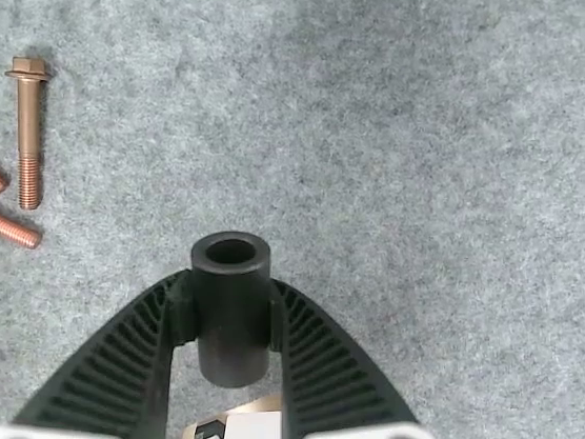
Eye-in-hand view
[request] Planning a pinch grasp: is the upright black sleeve near column 232, row 327 narrower than the 0.044 m finger gap?
[reply] yep
[request] Tell me how long the upright black sleeve near column 232, row 327 is, end to end.
[reply] About 0.043 m.
[request] Depth reading at the upright black sleeve near column 232, row 327?
[reply] The camera is 0.119 m from the upright black sleeve near column 232, row 327.
